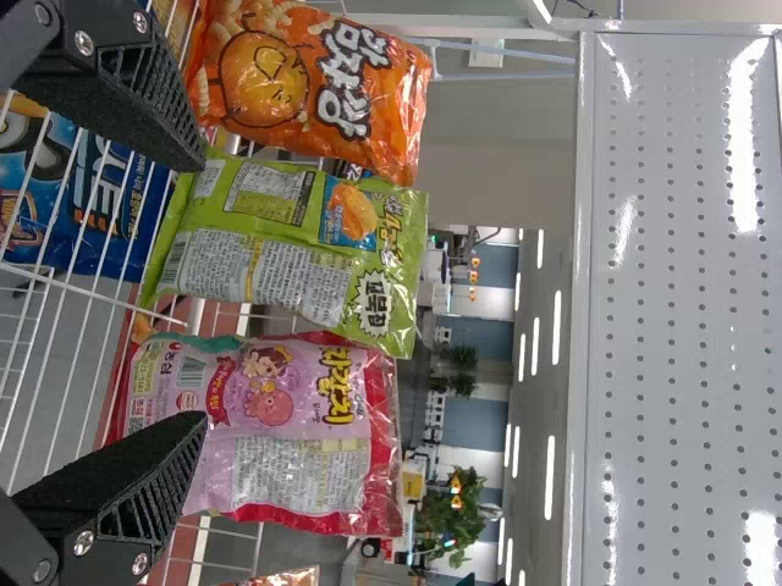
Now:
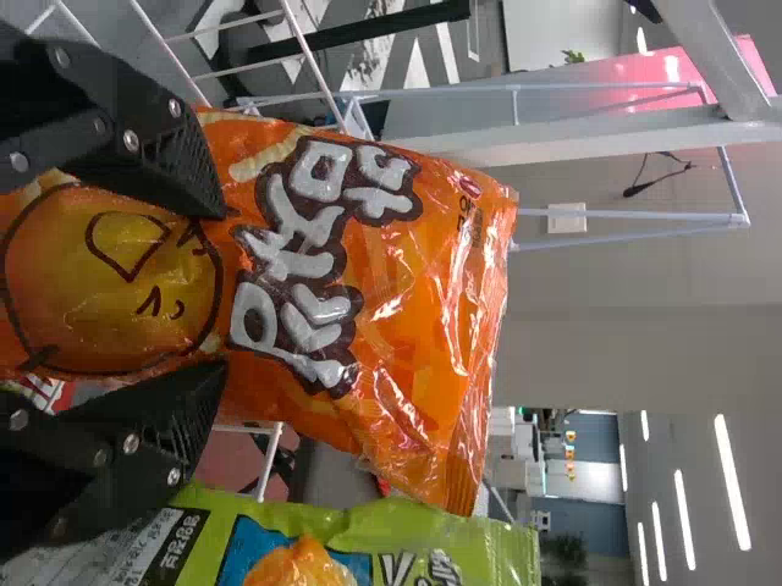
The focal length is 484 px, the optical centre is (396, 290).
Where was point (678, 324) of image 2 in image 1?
[561, 156]
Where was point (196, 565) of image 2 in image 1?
[316, 186]
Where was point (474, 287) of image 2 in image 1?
[412, 102]
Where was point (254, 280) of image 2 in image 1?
[329, 88]
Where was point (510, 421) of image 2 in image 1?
hidden
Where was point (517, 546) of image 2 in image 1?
[419, 198]
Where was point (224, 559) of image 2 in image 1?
[325, 185]
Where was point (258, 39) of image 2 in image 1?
out of view
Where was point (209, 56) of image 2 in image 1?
out of view
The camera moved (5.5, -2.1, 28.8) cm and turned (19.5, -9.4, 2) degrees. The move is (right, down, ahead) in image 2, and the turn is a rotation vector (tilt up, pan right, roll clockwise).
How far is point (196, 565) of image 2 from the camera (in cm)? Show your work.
In image 1: (316, 186)
Lens distortion: small
With the camera's turn undone = (316, 186) rotated by (-19.5, 9.4, -2) degrees = (397, 355)
Shift in y = 355 - 565 = -210 px
Pixels from centre = 355 - 290 = 65 px
Depth = (focal length * move down - pixels from centre * move ahead) / shift = (484 * (-2.1) - 65 * 28.8) / (-210) = (-1016.4 - 1872) / (-210) = -2888.4 / (-210) = 13.8 cm
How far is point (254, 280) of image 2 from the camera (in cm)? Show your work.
In image 1: (329, 88)
Lens distortion: small
With the camera's turn undone = (329, 88) rotated by (-19.5, 9.4, -2) degrees = (408, 265)
Shift in x = 408 - 254 = 154 px
Pixels from centre = 408 - 396 = 12 px
Depth = (focal length * move right - pixels from centre * move ahead) / shift = (484 * 5.5 - 12 * 28.8) / 154 = (2662 - 345.6) / 154 = 2316.4 / 154 = 15.0 cm
